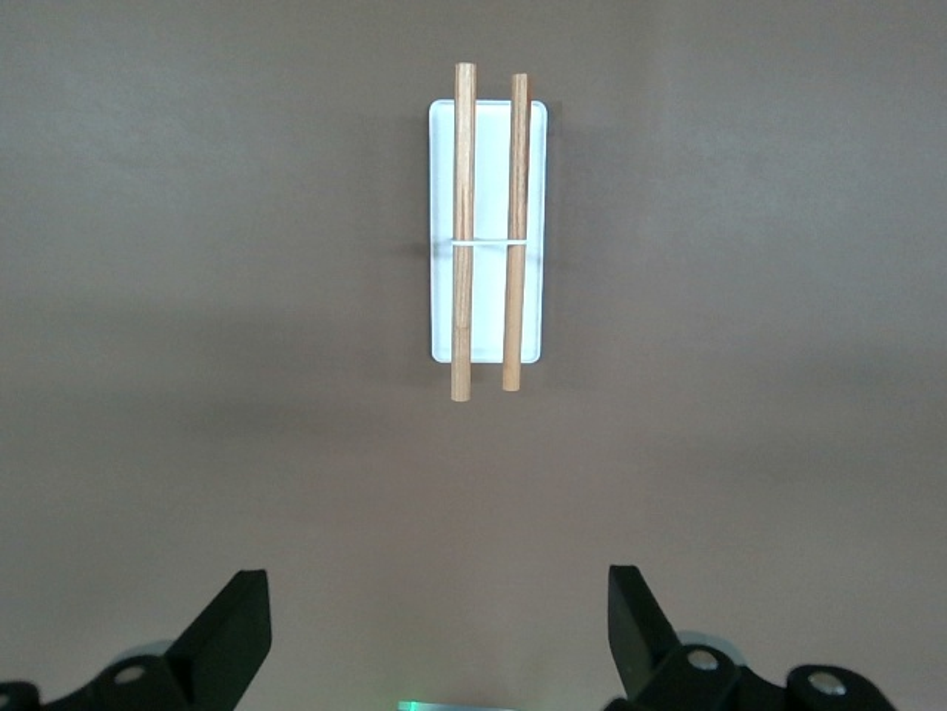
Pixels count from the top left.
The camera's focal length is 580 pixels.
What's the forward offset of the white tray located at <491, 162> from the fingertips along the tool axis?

~0.375 m

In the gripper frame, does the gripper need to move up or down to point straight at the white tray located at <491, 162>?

up

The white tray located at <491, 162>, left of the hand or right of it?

right

